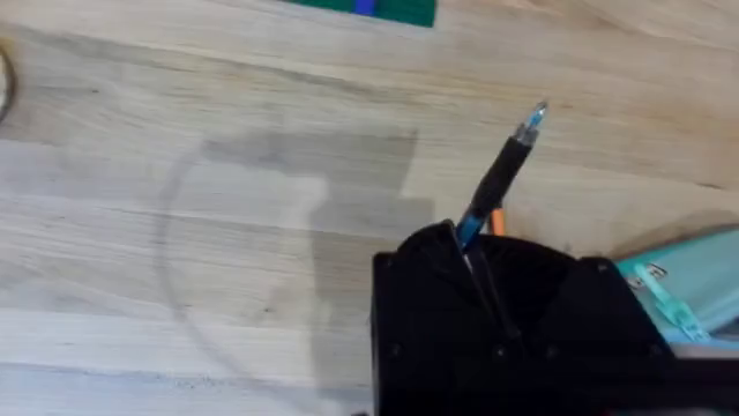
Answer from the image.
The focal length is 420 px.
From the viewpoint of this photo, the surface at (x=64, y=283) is 34.9 cm away.
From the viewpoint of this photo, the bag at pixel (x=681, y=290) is 34.9 cm away.
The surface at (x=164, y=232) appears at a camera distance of 35.9 cm.
